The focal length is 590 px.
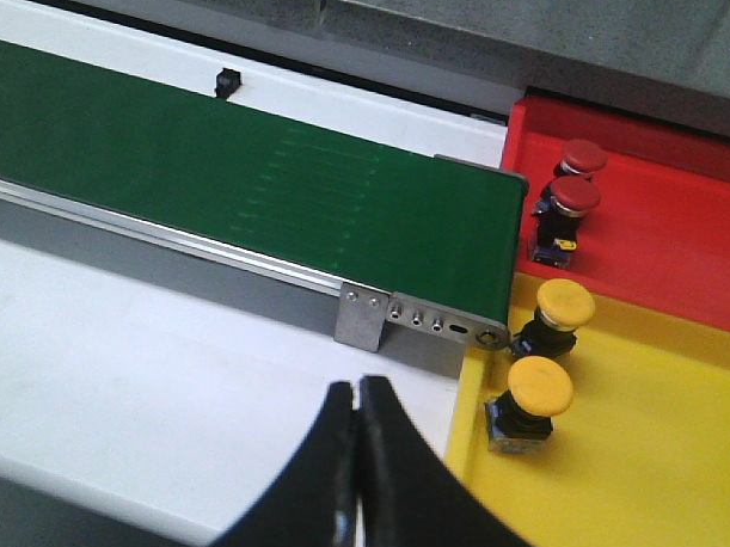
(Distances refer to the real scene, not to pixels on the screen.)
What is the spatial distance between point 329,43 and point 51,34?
0.313 meters

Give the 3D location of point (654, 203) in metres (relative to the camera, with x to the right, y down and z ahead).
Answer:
(0.281, -0.068, 0.579)

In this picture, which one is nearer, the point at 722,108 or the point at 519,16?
the point at 722,108

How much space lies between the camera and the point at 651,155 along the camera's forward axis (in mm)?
615

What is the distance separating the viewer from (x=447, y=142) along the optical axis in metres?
0.608

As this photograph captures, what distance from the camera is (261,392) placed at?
1.326 ft

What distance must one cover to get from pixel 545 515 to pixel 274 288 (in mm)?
246

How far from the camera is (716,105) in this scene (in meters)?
0.552

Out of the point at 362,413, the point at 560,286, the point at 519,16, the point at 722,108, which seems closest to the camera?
the point at 362,413

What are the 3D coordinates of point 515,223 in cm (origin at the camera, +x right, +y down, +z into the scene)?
(11.2, -3.7, 44.1)

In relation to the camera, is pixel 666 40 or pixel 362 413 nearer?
pixel 362 413

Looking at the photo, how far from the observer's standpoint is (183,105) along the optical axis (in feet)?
1.580

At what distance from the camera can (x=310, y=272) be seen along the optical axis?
39.1cm

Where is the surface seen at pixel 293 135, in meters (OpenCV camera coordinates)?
(-0.058, -0.112, 0.474)

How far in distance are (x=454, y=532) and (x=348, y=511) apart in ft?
0.047

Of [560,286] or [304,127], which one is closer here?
[560,286]

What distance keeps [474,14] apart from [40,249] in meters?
0.454

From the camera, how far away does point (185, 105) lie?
482 mm

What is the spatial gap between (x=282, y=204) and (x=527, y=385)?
0.679ft

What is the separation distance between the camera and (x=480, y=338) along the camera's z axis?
1.279ft

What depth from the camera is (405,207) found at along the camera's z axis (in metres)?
0.437

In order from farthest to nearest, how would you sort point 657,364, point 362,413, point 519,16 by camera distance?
point 519,16, point 657,364, point 362,413

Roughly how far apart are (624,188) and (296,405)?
397mm
